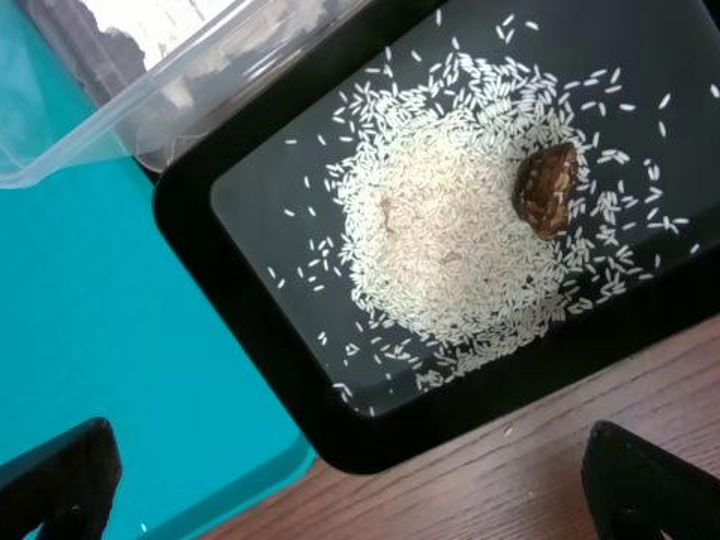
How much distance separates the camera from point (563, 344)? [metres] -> about 0.25 m
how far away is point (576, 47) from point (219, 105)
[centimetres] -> about 17 cm
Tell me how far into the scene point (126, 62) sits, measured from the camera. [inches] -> about 10 in
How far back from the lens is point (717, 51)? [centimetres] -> about 21 cm
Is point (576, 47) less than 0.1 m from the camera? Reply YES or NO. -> NO
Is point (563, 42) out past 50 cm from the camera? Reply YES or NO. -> NO
